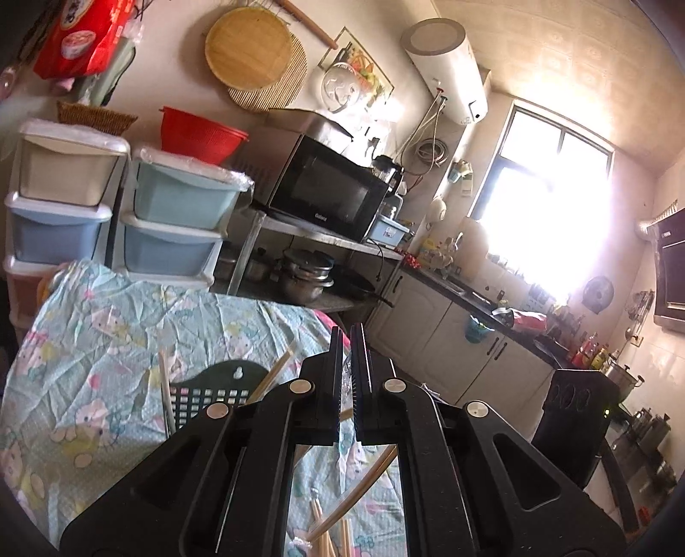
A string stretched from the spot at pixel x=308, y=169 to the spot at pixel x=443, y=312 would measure one hundred twenty-one centimetres.
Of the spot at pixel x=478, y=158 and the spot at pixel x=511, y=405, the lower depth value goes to the spot at pixel x=511, y=405.
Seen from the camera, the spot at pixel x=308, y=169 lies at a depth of seventy-eight centimetres.
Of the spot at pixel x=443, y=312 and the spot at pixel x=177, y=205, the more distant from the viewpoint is the spot at pixel x=443, y=312.
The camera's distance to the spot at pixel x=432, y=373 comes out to one hundred fifty-seven centimetres.
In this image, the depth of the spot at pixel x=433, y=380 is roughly one hundred fifty-six centimetres.
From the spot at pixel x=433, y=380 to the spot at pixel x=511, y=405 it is fifty-seven centimetres.
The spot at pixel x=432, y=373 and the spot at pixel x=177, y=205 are one hundred sixty-five centimetres apart.
